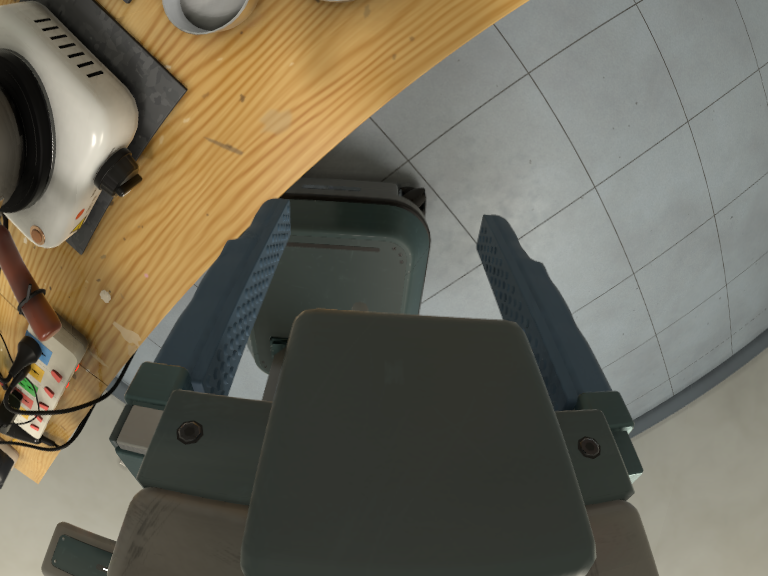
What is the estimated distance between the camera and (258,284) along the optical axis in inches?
4.80

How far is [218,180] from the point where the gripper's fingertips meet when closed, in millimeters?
155

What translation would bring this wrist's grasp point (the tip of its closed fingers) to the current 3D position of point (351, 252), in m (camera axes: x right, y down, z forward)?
(-0.071, -0.049, 0.689)

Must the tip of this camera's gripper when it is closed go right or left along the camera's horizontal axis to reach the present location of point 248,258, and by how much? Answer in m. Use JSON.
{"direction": "left", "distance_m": 0.043}

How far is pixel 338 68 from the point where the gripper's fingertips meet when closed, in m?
0.120

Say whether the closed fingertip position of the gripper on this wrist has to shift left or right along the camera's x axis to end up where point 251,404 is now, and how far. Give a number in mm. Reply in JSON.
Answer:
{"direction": "left", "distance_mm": 23}

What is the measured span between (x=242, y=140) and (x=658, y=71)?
1.139 m

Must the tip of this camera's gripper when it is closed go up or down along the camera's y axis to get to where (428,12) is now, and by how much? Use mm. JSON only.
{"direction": "up", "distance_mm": 135}

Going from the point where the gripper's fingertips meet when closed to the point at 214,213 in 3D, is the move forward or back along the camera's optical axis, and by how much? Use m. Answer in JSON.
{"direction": "forward", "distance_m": 0.105}

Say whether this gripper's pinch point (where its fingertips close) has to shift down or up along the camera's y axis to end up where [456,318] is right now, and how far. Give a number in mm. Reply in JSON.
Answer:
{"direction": "down", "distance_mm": 32}

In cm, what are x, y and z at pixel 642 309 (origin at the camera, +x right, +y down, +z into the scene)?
(97.5, 8.1, 128.4)

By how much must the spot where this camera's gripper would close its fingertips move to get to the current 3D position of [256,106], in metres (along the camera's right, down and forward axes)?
(-0.082, -0.089, 0.061)

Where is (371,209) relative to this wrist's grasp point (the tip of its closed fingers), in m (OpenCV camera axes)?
(-0.028, -0.143, 0.689)

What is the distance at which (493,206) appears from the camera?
106.6 cm

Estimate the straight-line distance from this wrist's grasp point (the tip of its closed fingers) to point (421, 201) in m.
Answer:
0.814

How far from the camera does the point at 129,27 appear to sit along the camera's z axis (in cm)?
18.7

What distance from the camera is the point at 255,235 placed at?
130mm

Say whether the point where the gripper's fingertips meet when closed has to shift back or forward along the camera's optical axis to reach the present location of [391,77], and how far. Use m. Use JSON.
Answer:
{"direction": "forward", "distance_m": 0.053}

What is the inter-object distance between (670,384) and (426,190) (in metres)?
1.571

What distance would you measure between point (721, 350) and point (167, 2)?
224.1cm
